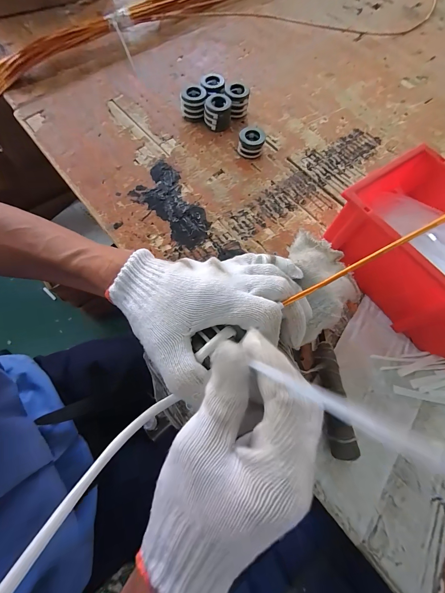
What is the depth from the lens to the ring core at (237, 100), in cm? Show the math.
Edge pixels: (236, 82), (236, 119)
Actual size across the view ≈ 6.9 cm
Size in pixels = 119 - 82 = 37 px
Focal length ≈ 280 px
Depth = focal length · actual size / size in pixels = 280 · 6.9 / 37 = 52.2 cm
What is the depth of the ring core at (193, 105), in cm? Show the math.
Edge pixels: (193, 85), (193, 121)
Actual size across the view ≈ 6.7 cm
Size in pixels = 121 - 85 = 36 px
Depth = focal length · actual size / size in pixels = 280 · 6.7 / 36 = 52.1 cm
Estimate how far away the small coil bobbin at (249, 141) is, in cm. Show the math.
Edge pixels: (251, 127), (251, 159)
Actual size across the view ≈ 5.8 cm
Size in pixels = 159 - 127 = 32 px
Depth = focal length · actual size / size in pixels = 280 · 5.8 / 32 = 50.8 cm
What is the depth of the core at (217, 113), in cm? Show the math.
Edge pixels: (217, 93), (217, 132)
Actual size across the view ≈ 7.2 cm
Size in pixels = 132 - 93 = 39 px
Depth = focal length · actual size / size in pixels = 280 · 7.2 / 39 = 51.7 cm
